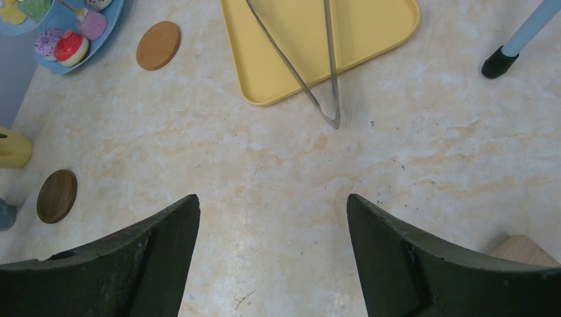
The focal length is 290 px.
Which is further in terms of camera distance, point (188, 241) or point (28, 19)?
point (28, 19)

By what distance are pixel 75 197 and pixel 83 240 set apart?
0.254 feet

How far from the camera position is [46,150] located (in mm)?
524

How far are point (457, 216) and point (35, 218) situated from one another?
62.2cm

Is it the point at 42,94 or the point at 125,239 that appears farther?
the point at 42,94

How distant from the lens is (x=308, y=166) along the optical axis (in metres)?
0.316

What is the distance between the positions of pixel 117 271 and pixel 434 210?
259mm

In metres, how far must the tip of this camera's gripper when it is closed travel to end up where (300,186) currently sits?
0.166

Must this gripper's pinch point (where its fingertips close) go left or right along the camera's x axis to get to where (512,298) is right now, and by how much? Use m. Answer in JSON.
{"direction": "right", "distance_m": 0.044}

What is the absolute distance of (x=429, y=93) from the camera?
11.27 inches

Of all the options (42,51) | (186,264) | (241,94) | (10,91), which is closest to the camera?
(186,264)

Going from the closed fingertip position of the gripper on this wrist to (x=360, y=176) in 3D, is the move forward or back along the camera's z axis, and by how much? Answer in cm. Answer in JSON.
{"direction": "forward", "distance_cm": 14.2}

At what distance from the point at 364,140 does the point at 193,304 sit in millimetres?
264

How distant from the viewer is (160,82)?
17.72 inches

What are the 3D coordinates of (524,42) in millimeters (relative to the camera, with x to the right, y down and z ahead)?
(198, -96, 229)

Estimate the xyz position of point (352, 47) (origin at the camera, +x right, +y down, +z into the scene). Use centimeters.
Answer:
(8.3, -13.2, 33.2)

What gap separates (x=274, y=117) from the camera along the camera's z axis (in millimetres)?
350

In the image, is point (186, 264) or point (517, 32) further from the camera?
point (517, 32)

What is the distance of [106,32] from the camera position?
1.753 ft

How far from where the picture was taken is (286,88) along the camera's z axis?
353mm

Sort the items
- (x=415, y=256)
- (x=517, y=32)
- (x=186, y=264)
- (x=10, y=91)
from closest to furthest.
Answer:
(x=415, y=256) → (x=186, y=264) → (x=517, y=32) → (x=10, y=91)

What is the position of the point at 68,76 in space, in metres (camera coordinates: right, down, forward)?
(-0.423, -0.167, 0.563)

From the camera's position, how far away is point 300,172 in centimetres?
31.7

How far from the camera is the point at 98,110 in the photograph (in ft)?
1.621

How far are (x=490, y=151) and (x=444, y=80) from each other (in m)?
0.082

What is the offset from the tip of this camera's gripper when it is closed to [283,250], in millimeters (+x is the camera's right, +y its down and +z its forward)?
(7, 74, 152)

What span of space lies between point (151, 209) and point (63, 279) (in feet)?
1.189
